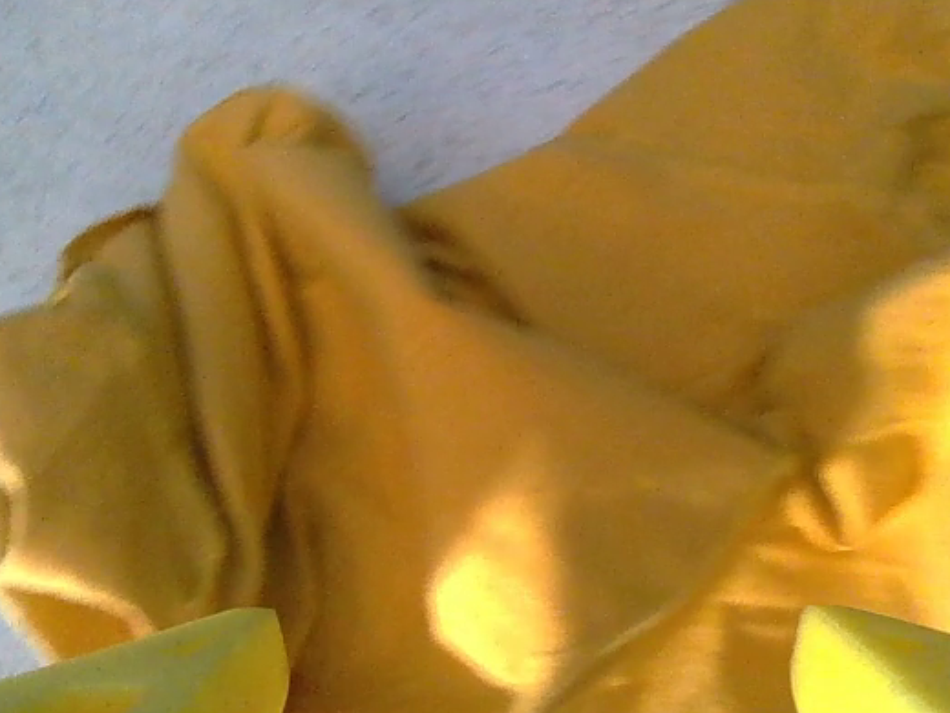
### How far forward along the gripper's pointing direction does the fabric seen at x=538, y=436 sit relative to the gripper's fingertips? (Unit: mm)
That'd be 75 mm.

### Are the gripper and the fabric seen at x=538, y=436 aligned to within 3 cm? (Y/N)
Y.

